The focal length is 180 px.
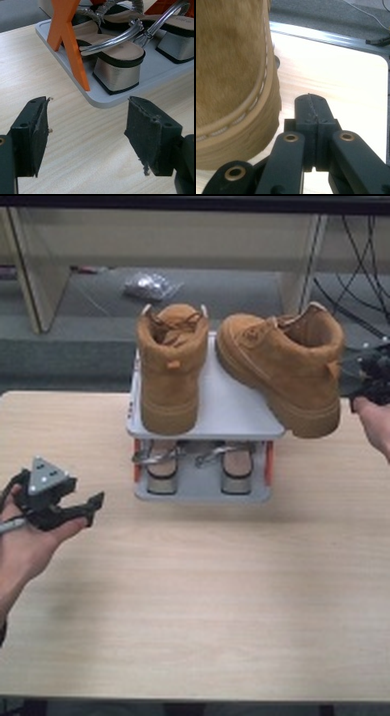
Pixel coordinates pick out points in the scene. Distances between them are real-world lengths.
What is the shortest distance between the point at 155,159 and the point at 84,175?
0.398 feet

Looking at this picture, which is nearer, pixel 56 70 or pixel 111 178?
pixel 111 178

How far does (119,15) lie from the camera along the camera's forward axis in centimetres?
37.1

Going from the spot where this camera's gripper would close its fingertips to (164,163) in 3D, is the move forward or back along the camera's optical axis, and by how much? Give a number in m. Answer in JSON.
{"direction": "back", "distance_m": 0.036}

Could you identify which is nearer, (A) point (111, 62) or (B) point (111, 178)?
(B) point (111, 178)

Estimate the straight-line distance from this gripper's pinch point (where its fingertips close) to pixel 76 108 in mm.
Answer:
125

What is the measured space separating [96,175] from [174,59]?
217 millimetres

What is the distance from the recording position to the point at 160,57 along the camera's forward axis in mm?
305

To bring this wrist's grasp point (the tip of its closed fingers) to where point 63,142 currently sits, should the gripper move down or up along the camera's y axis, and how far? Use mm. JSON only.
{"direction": "down", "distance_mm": 46}

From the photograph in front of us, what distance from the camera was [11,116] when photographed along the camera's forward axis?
0.716ft

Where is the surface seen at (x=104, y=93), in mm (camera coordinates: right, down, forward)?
(9, -5, 242)

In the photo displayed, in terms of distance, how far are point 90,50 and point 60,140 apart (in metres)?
0.108

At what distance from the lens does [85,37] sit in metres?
0.272

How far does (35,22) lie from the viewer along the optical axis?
1.757 m

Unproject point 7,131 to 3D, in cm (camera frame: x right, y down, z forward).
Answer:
(-11.0, 4.2, 20.3)

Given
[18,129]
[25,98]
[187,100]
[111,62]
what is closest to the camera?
[18,129]

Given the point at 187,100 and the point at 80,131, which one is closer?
the point at 80,131

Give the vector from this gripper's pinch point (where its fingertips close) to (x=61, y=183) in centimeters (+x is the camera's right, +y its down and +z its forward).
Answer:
(-3.0, 7.9, 5.8)

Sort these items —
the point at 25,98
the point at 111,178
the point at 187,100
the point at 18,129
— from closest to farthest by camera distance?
the point at 18,129
the point at 111,178
the point at 25,98
the point at 187,100

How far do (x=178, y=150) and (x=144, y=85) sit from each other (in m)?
0.193

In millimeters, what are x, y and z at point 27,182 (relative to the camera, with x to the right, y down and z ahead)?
(-70, 86, 169)

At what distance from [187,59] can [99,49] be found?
17.8 cm

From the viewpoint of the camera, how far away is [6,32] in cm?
35.4

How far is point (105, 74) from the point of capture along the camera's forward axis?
23.2 cm

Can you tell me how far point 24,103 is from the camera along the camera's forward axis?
0.232m

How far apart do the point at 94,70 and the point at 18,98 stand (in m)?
0.116

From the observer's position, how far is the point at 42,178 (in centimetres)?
17.3
